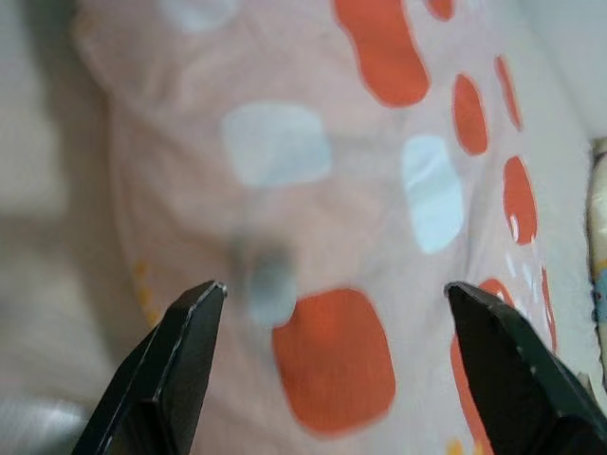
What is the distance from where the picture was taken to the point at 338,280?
0.163 metres

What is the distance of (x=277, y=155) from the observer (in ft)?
0.517

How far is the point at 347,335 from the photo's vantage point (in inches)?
6.35

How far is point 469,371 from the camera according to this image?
9.9cm

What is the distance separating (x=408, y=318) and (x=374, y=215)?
53mm

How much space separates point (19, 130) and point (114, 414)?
20.6 cm

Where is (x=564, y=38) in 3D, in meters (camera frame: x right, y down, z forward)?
(0.604, -0.438, 0.894)

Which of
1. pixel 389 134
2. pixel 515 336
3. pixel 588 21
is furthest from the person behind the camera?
pixel 588 21

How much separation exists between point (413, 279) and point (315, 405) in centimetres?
7.1

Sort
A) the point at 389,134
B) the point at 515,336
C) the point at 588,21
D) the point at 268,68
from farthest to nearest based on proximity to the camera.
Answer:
the point at 588,21, the point at 389,134, the point at 268,68, the point at 515,336

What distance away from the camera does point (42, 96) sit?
21.9 cm

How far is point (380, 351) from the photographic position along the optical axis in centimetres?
16.9

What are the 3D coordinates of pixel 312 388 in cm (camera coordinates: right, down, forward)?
(0.3, 6.6, 15.7)

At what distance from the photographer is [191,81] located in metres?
0.154

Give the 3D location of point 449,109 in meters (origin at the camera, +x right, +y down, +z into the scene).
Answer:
(0.080, -0.065, 0.216)

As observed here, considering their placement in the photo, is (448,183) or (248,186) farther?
(448,183)

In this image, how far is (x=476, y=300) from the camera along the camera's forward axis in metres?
0.097

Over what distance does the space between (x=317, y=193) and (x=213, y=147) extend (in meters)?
0.045

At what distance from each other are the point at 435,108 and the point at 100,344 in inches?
9.34

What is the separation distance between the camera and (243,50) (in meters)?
0.145

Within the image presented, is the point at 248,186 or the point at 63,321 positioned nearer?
the point at 248,186

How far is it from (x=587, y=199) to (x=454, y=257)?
897 millimetres

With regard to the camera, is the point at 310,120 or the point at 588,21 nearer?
the point at 310,120
